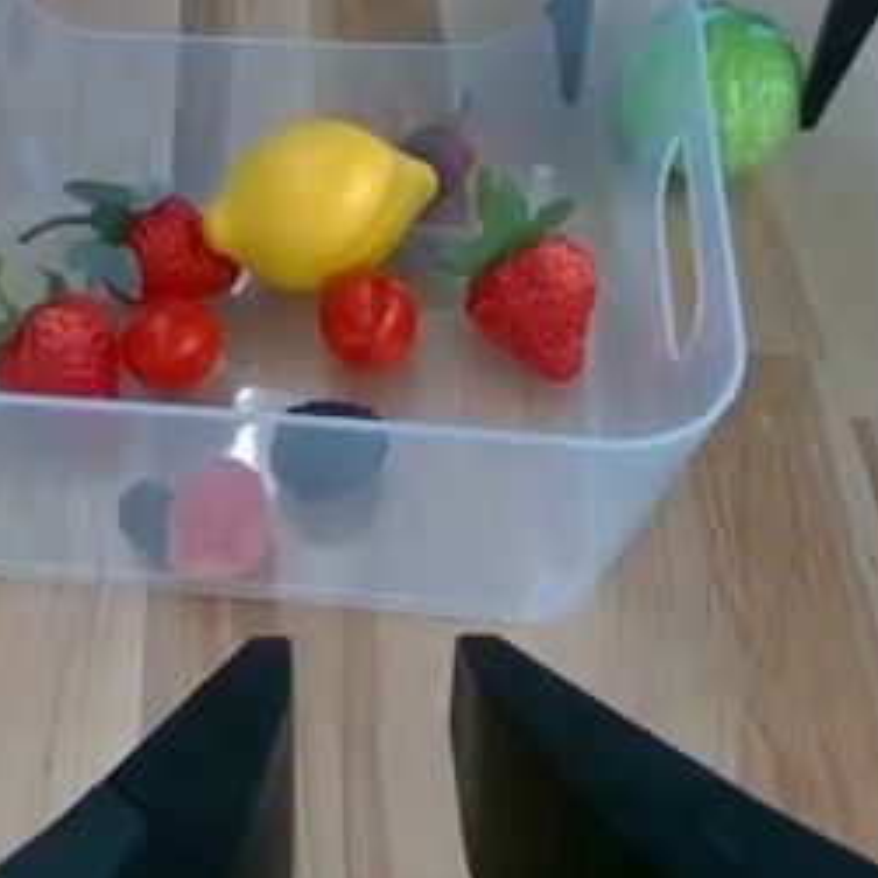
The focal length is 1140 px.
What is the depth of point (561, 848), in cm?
7.6
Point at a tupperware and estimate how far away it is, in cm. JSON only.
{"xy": [225, 522], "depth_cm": 23.9}
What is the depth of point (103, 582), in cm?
27.1
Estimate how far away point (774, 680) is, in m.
0.254
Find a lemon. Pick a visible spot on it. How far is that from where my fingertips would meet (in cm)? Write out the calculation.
Where the fingertips would meet: pixel (391, 686), depth ≈ 10.9 cm
Lemon: pixel (320, 201), depth ≈ 27.6 cm
Forward = object depth − fingertip depth = 27.6 − 10.9 = 16.7 cm
Right of the fingertips ≈ -0.1 cm
Down from the fingertips ≈ -8.9 cm
Total distance = √(forward² + right² + down²) = √(16.7² + (-0.1)² + (-8.9)²) = 18.9 cm
